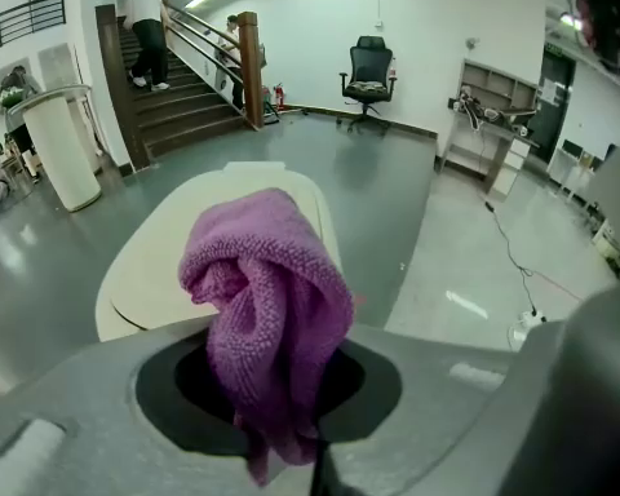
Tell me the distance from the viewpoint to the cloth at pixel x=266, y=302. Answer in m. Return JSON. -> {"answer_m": 0.07}
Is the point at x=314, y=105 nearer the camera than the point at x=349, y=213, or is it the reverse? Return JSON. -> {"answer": "point at x=349, y=213"}
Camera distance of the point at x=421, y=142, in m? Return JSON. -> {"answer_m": 1.89}
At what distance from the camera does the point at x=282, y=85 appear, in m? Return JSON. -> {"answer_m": 2.61}
